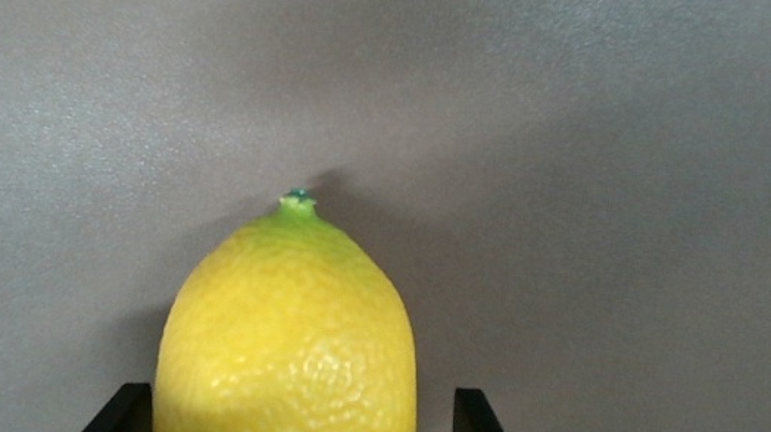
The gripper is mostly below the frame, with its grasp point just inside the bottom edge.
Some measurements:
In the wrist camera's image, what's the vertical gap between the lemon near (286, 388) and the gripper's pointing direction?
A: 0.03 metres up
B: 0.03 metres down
A
